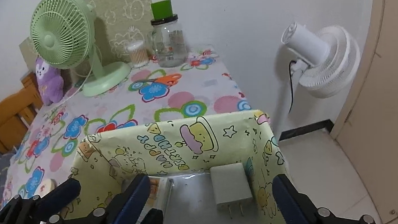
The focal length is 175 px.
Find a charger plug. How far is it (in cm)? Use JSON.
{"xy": [231, 187], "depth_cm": 17.8}
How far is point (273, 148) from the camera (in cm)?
13.2
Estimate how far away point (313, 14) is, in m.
0.506
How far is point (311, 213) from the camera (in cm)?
6.7
